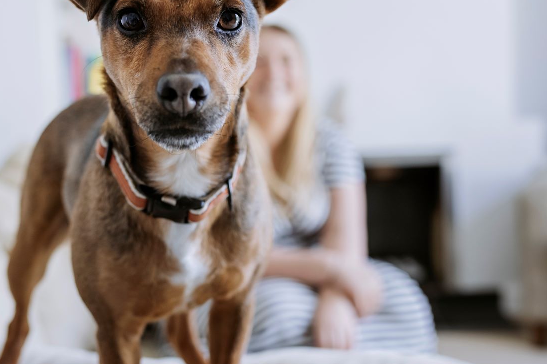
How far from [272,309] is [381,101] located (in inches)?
103

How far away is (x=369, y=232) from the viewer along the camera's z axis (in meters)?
3.92

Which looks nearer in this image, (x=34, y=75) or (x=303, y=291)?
(x=303, y=291)

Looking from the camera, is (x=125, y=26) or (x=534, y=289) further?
(x=534, y=289)

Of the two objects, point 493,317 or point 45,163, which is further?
point 493,317

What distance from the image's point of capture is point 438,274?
390 centimetres

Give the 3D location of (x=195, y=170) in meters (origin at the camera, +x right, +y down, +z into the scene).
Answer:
(-0.10, -0.01, 0.87)

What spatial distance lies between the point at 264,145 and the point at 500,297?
2.47 metres

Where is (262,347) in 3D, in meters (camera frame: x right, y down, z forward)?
(-0.03, 0.39, 1.68)

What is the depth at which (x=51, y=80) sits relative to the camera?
4.03 m

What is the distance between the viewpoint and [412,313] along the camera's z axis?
1.84 meters

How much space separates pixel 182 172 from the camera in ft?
2.84

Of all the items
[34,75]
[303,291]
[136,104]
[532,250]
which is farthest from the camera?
[34,75]

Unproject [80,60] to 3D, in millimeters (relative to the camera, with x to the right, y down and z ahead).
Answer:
(-1261, -795, 4525)

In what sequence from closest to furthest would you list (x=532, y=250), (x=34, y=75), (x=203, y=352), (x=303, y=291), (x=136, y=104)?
(x=136, y=104), (x=203, y=352), (x=303, y=291), (x=532, y=250), (x=34, y=75)

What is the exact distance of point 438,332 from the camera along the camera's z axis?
3625mm

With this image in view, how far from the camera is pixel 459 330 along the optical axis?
3658 mm

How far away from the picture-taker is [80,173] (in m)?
1.00

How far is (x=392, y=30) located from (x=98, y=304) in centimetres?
348

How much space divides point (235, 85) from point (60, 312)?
1196 millimetres

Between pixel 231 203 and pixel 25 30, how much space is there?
3.17 m

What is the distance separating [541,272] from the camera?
3184 mm

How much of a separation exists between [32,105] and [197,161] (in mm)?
3167
